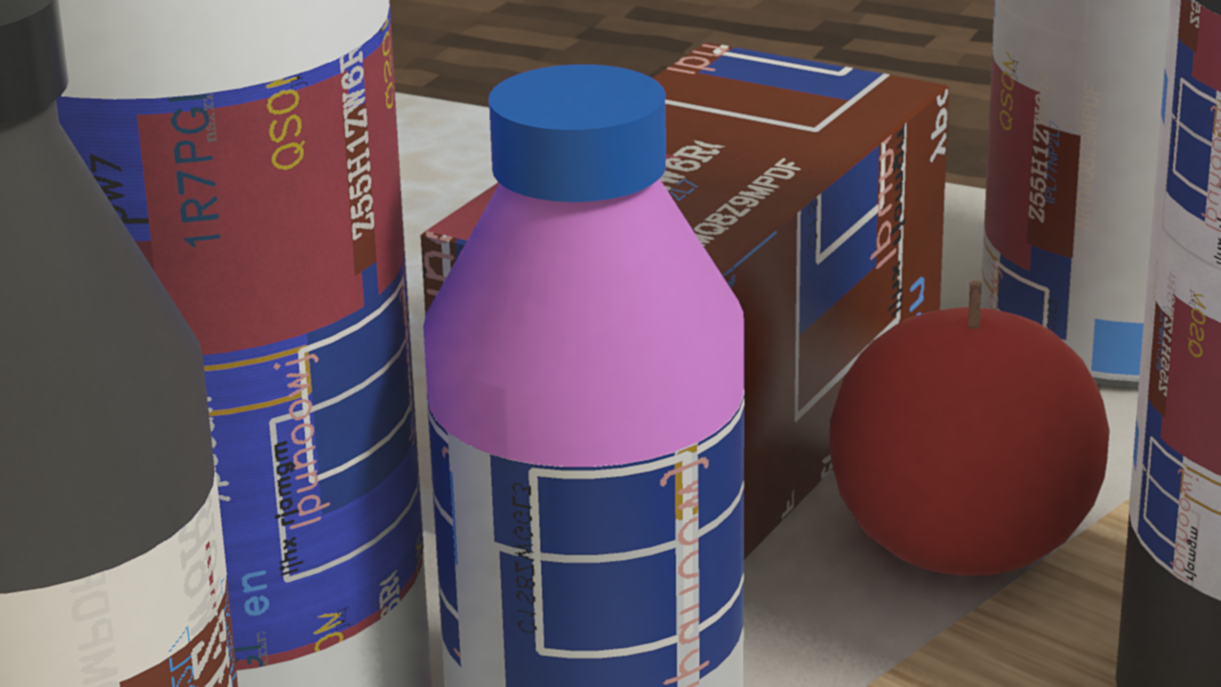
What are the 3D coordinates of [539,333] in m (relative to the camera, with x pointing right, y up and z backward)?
(-0.012, 0.002, -0.433)

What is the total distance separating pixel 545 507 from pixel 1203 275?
0.403 feet

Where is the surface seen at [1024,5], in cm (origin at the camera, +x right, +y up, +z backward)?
(9.7, 7.9, -60.6)

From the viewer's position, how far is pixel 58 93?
346 mm

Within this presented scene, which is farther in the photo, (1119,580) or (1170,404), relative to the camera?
(1119,580)

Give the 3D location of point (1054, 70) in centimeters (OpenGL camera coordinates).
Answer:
(10.4, 6.4, -60.3)

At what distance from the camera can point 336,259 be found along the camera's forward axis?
43.8 centimetres

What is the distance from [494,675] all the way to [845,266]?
158mm

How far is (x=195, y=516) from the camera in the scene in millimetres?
370

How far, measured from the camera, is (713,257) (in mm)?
530

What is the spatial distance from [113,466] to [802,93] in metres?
0.292

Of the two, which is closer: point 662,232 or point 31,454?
point 31,454

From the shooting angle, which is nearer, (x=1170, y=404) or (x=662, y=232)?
(x=662, y=232)

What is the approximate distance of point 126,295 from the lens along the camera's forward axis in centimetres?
35.6

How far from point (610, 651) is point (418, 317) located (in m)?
0.236

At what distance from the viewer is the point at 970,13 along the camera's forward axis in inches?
138.46

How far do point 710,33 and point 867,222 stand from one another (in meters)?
2.909

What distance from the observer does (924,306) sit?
630mm

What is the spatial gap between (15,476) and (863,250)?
11.10 inches

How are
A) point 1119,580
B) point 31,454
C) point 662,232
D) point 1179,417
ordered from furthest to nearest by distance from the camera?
point 1119,580, point 1179,417, point 662,232, point 31,454

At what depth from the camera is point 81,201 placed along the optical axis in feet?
1.156

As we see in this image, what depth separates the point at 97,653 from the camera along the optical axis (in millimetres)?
361

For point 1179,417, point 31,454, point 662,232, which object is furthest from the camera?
point 1179,417
